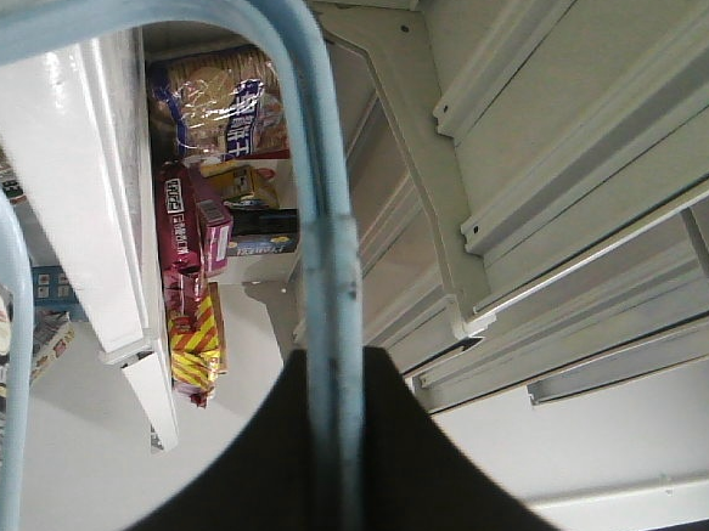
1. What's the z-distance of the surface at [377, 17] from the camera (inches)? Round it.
23 inches
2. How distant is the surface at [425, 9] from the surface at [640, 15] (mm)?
312 millimetres
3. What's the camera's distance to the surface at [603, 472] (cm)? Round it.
160 centimetres
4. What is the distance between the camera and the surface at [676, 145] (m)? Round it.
0.32 metres
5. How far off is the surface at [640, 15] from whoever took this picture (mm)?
326 millimetres
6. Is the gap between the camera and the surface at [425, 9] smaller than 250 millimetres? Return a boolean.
false
